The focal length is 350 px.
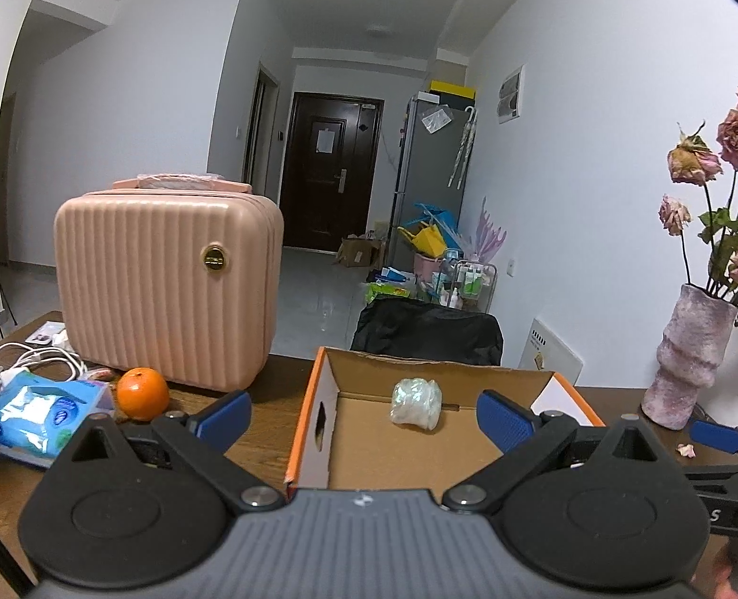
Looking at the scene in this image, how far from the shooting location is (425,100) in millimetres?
2523

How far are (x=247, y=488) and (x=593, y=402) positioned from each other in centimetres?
61.1

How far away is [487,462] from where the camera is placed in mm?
356

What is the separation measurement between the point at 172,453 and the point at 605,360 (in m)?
1.157

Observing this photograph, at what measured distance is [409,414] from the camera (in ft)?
1.265

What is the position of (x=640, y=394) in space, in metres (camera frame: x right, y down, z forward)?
(0.538, 0.184, 0.532)

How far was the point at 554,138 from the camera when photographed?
1.331m

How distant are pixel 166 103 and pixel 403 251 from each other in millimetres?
2273

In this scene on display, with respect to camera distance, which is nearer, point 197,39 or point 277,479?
point 277,479

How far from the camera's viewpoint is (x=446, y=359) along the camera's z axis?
1.152m

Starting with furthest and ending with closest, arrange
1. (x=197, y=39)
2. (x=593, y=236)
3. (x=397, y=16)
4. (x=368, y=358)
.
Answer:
(x=397, y=16), (x=197, y=39), (x=593, y=236), (x=368, y=358)

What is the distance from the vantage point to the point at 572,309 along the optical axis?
114.9 centimetres

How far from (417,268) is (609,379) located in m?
1.966

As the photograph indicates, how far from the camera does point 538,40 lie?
4.564 ft

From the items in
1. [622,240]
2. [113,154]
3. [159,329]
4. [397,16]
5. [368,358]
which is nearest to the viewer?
[159,329]

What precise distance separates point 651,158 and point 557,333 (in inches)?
29.11

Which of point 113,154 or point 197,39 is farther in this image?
point 113,154

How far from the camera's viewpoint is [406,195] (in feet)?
9.088

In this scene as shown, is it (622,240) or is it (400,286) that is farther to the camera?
(400,286)

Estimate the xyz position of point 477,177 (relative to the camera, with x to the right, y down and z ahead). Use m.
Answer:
(0.805, -0.913, 2.455)

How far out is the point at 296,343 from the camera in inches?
87.18

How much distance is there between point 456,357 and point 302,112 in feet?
13.455

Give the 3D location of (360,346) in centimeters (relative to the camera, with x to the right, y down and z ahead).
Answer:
(-2.7, 15.2, 113.6)
